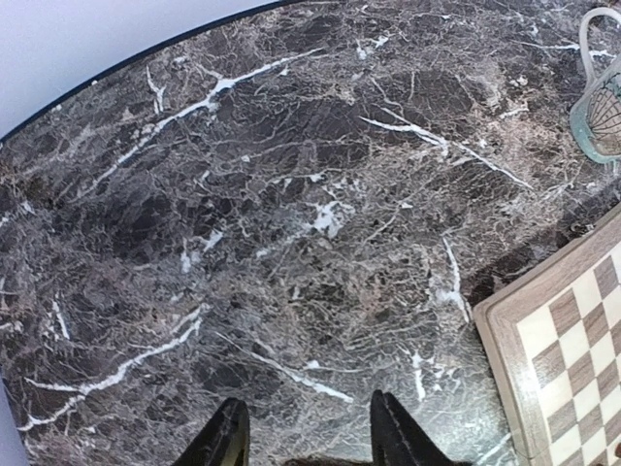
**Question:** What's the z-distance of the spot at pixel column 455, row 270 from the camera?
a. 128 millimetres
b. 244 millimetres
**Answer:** b

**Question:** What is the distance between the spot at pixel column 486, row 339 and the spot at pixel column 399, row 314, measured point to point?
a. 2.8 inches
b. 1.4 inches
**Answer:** a

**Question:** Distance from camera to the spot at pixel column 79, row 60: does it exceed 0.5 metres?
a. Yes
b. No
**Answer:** b

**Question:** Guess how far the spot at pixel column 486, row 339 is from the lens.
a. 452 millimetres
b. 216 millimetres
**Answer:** b

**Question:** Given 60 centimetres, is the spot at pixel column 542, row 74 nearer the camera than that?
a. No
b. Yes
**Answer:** b

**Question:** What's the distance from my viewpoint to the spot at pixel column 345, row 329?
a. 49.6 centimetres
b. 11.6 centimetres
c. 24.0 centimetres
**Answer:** c

